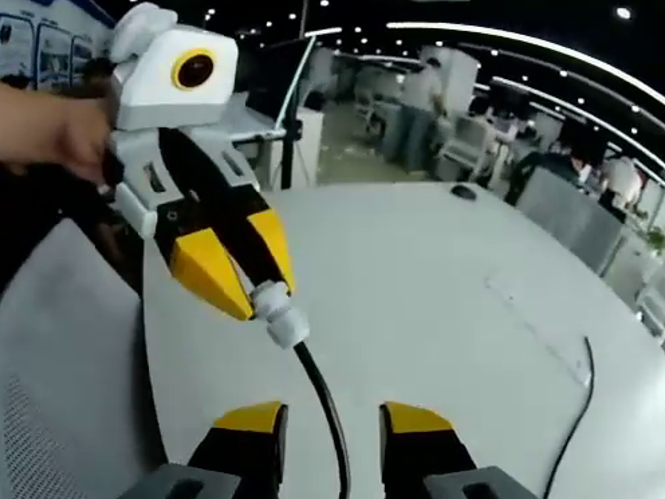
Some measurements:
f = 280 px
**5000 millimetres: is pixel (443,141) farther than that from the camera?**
nope

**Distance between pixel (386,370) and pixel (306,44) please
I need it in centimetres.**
~63.7 centimetres

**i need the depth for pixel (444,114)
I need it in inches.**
~126.6 inches

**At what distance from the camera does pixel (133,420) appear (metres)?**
~0.200 metres

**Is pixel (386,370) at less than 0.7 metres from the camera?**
yep

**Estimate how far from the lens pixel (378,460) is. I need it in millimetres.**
~220 millimetres

